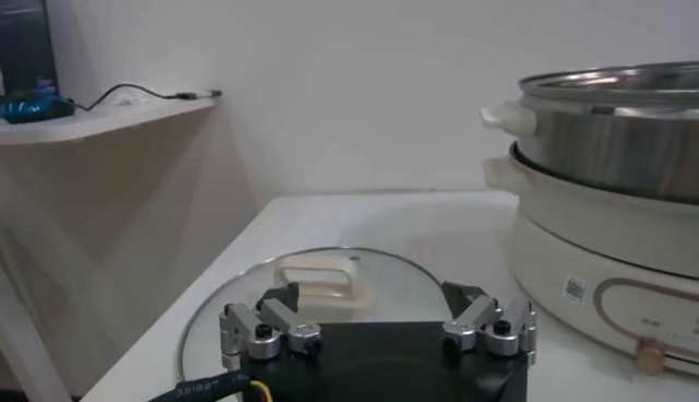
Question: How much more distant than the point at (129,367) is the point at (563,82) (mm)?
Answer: about 82 mm

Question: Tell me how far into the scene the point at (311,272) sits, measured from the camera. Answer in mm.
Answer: about 373 mm

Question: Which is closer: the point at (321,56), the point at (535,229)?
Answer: the point at (535,229)

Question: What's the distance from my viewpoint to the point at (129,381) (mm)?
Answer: about 328 mm

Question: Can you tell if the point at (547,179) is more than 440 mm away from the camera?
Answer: no

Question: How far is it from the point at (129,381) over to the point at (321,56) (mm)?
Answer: about 561 mm

